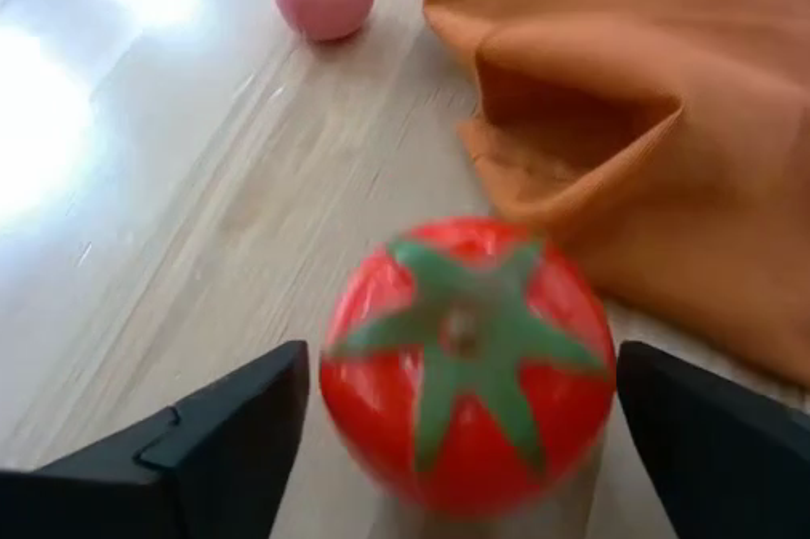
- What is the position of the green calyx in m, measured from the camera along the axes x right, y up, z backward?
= (0.007, -0.007, -0.088)
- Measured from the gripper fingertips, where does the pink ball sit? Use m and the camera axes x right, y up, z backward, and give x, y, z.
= (-0.042, 0.103, -0.052)
